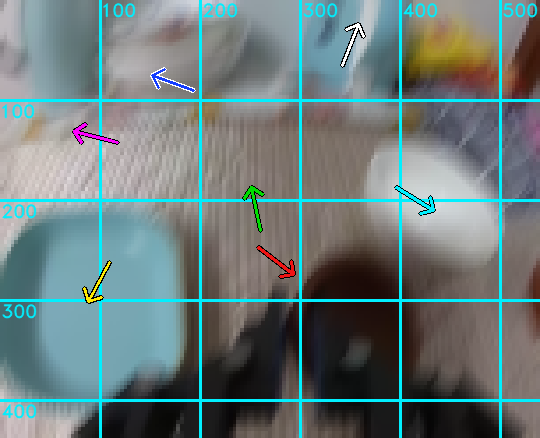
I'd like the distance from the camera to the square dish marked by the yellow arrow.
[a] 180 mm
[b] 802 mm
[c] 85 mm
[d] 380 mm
a
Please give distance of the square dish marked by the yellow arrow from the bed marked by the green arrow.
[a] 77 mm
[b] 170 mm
b
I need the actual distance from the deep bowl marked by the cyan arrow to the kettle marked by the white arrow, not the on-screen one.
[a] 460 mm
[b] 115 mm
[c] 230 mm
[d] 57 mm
c
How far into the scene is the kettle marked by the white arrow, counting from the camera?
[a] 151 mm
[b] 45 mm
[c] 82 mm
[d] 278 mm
d
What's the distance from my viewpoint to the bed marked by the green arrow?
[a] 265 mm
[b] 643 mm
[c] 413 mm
a
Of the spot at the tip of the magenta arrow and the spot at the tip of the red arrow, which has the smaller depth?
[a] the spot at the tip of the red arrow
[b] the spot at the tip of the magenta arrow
a
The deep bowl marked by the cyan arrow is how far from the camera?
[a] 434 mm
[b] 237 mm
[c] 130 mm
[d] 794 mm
b
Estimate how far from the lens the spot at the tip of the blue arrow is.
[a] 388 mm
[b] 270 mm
b
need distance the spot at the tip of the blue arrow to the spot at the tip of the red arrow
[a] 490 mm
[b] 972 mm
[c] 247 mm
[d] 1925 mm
c
